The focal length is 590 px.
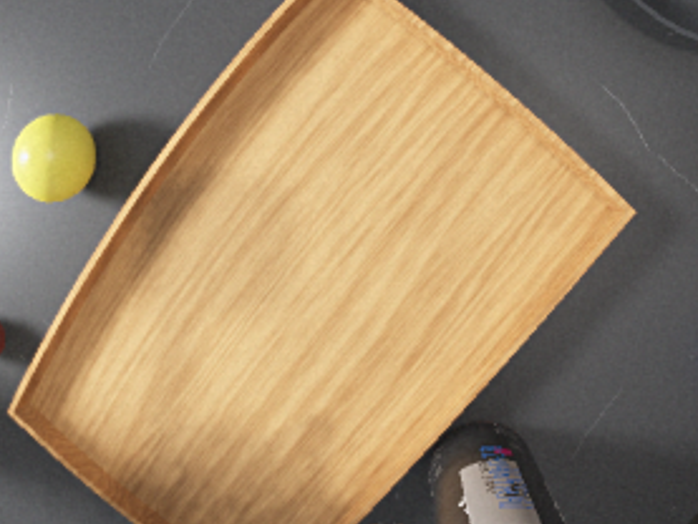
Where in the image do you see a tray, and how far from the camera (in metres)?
[311, 288], 0.278 metres

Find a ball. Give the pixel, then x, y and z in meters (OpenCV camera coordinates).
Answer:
[54, 157], at (-0.136, -0.050, 0.247)

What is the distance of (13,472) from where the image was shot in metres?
0.310

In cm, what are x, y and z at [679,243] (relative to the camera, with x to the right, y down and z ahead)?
(16.3, -1.2, 26.1)

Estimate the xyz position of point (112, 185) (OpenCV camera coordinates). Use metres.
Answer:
(-0.122, -0.041, 0.286)

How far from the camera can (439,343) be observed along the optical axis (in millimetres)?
275

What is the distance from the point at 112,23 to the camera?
0.278 metres

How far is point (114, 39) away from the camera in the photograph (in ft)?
0.915

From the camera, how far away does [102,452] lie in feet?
0.979

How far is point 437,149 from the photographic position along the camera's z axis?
266 millimetres

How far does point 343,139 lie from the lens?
0.886ft

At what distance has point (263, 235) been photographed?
27.8cm
